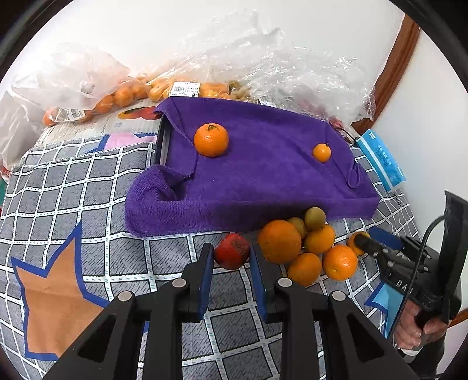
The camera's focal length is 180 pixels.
Operator: Which is closest to the camera between the small red fruit @ 231,253 and the purple towel?
Robot: The small red fruit
Operator: Do you know how wide the small red fruit @ 231,253 is?
Robot: Approximately 2.0cm
Operator: Between the purple towel @ 267,177 and the small red fruit @ 231,253, what's the distance?
Robot: Approximately 14.2cm
